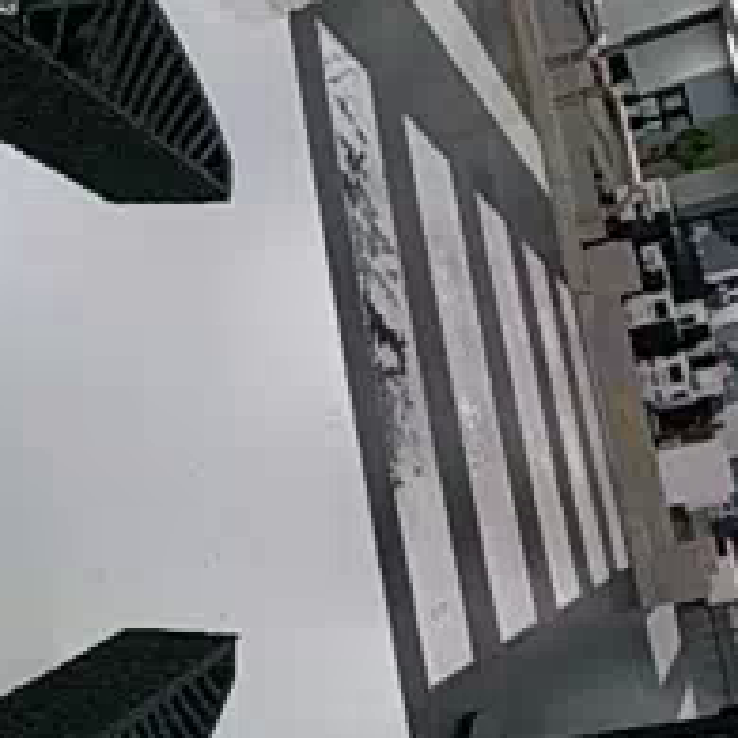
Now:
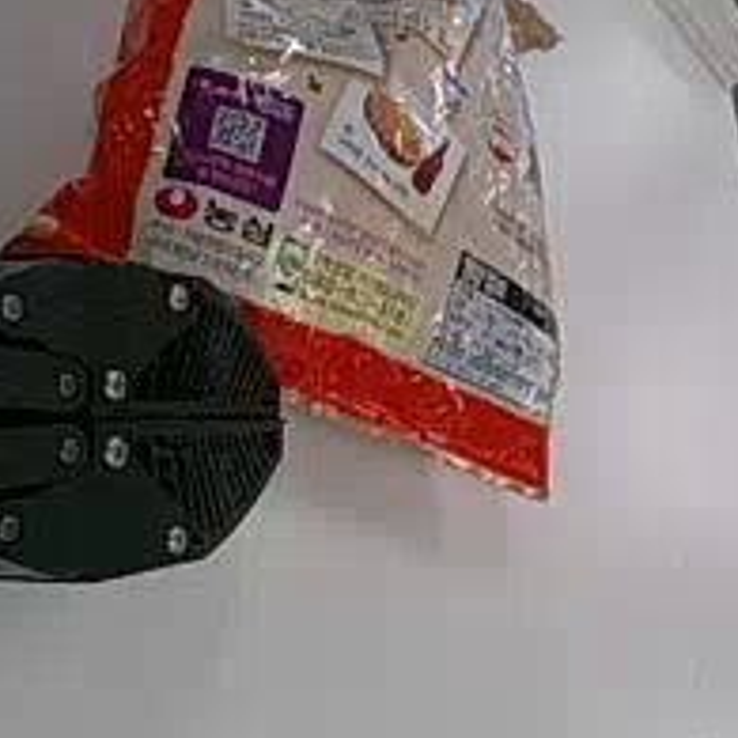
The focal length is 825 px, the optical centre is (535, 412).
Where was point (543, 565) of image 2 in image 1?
[28, 485]
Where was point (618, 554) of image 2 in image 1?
[120, 468]
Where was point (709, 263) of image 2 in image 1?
[247, 192]
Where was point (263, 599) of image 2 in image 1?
out of view
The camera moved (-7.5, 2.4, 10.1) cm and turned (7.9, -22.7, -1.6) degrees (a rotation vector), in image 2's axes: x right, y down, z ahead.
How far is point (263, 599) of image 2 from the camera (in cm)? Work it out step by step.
In image 1: out of view, so can't triangulate
Estimated depth: about 22.0 cm
